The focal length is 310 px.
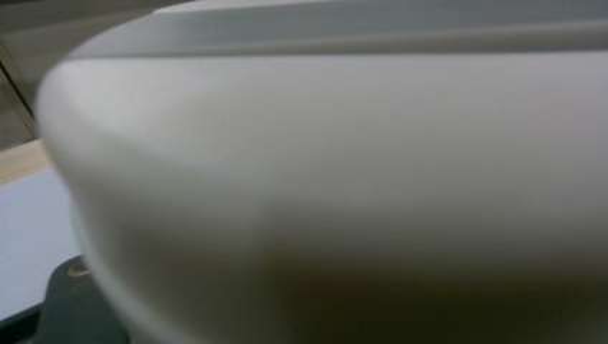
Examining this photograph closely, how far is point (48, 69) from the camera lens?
42.43 inches

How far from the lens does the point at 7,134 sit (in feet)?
3.471

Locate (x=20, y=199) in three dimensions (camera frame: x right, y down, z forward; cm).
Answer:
(-17.6, 1.7, 19.2)

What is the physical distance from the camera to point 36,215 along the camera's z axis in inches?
7.13

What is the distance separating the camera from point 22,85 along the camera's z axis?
3.407 ft

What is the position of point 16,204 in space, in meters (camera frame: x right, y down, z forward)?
(-0.176, 0.020, 0.189)

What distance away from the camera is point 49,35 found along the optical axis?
104.6 centimetres

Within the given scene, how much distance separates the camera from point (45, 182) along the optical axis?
0.205m

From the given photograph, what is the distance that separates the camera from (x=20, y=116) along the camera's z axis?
1.067 metres

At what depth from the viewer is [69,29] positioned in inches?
42.62

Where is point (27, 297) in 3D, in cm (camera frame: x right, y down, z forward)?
(-12.5, 5.7, 14.0)

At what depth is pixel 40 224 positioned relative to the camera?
6.91 inches
